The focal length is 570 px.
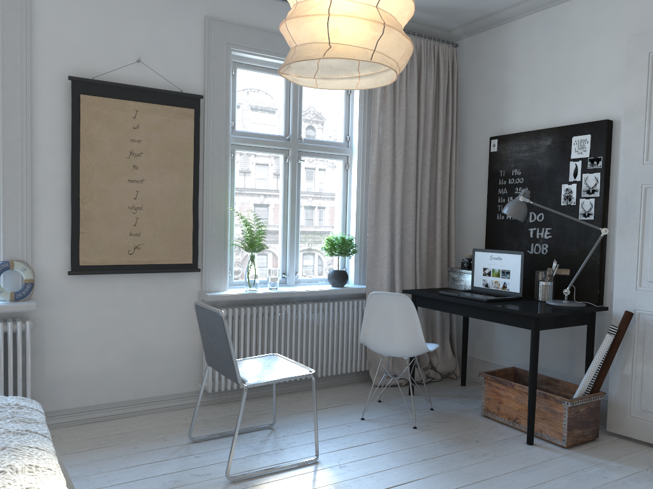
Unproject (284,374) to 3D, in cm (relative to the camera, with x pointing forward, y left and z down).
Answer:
(286, 21, 60)

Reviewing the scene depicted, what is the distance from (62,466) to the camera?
5.52 feet

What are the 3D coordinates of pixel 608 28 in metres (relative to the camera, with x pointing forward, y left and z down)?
(3.54, -1.76, -1.42)

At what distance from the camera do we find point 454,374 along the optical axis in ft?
14.9

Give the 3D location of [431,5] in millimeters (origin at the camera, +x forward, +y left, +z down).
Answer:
(4093, -759, -1809)

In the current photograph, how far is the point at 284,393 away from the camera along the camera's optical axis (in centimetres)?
405

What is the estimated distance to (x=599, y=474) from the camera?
9.29ft

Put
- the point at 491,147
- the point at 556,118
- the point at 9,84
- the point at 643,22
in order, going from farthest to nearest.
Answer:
the point at 491,147
the point at 556,118
the point at 643,22
the point at 9,84

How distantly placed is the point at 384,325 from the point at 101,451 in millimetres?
1711

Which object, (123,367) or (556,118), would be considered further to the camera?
(556,118)

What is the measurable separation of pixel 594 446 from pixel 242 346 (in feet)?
7.21

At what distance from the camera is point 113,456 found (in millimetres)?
2892

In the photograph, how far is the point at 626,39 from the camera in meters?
3.44

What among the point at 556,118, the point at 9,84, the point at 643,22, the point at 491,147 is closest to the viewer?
the point at 9,84

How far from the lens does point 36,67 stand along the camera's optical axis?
10.3 ft

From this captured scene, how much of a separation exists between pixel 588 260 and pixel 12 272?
3.45m

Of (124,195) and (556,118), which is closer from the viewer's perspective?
(124,195)

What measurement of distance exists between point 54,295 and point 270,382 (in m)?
1.44

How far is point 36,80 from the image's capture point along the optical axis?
10.4 feet

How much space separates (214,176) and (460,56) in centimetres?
232

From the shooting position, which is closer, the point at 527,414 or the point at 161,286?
the point at 527,414

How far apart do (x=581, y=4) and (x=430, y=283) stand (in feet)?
7.20

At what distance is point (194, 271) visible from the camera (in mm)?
3654
